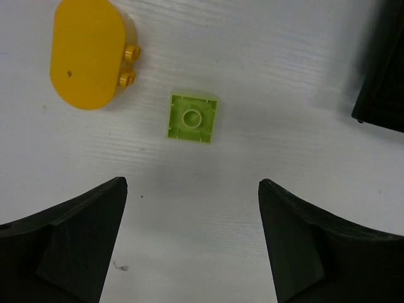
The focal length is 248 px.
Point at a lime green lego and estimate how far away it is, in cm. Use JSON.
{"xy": [192, 117], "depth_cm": 16.6}
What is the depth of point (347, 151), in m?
0.201
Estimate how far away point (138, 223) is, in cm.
22.2
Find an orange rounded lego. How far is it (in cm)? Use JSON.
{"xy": [91, 53], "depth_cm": 13.6}
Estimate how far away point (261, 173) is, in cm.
20.6
